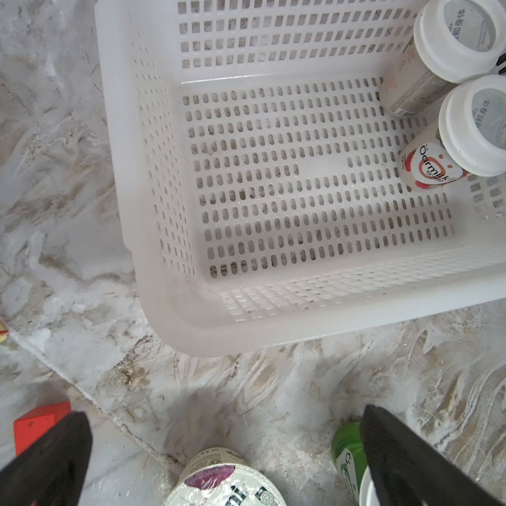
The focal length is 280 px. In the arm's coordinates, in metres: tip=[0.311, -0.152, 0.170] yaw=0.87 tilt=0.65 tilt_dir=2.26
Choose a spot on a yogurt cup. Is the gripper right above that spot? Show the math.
Yogurt cup: pixel (218, 480)
Spot straight below the gripper: (203, 355)
Offset right in the image ≈ 0.008 m
Offset up in the image ≈ -0.067 m
Image right, in the arm's axes = (cos(yaw), sin(yaw)) = (cos(0.87), sin(0.87)) = (0.645, 0.764)
Image up, in the arm's axes = (-sin(yaw), cos(yaw)) = (-0.764, 0.645)
Move = offset right · image right + offset up · image up = 0.008 · (0.645, 0.764) + (-0.067) · (-0.764, 0.645) = (0.056, -0.037) m
Goal = tip + move = (0.311, -0.152) + (0.056, -0.037) = (0.367, -0.189) m
Length of the move = √(0.056² + (-0.037)²) = 0.067 m
Lined up (within 0.02 m)? 0.067 ≥ 0.02, so no
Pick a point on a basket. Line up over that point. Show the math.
Basket: pixel (283, 241)
Spot straight below the gripper: (203, 355)
Offset right in the image ≈ 0.071 m
Offset up in the image ≈ 0.095 m
Image right, in the arm's axes = (cos(yaw), sin(yaw)) = (cos(0.87), sin(0.87)) = (0.645, 0.764)
Image up, in the arm's axes = (-sin(yaw), cos(yaw)) = (-0.764, 0.645)
Move = offset right · image right + offset up · image up = 0.071 · (0.645, 0.764) + 0.095 · (-0.764, 0.645) = (-0.027, 0.116) m
Goal = tip + move = (0.311, -0.152) + (-0.027, 0.116) = (0.284, -0.036) m
Length of the move = √((-0.027)² + 0.116²) = 0.119 m
Lined up before moving (within 0.02 m)? 0.119 ≥ 0.02, so no
